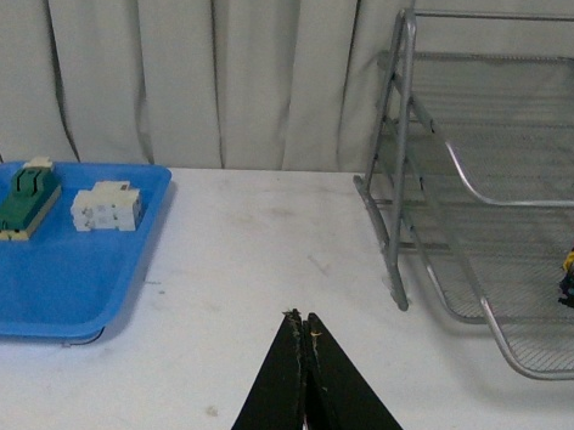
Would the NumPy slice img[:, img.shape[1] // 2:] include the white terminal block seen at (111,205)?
No
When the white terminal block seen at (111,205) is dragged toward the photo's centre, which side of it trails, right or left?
Left
